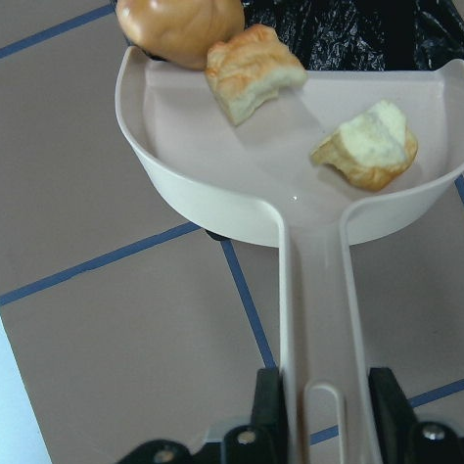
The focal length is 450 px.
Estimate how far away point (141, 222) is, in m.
0.45
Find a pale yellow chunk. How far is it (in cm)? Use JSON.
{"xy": [371, 147], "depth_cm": 25.8}
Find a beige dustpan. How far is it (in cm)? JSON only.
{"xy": [268, 185], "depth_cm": 26.3}
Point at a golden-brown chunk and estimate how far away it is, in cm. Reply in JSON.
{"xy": [253, 72], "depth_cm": 27.0}
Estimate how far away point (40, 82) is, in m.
0.46
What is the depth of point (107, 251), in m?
0.45
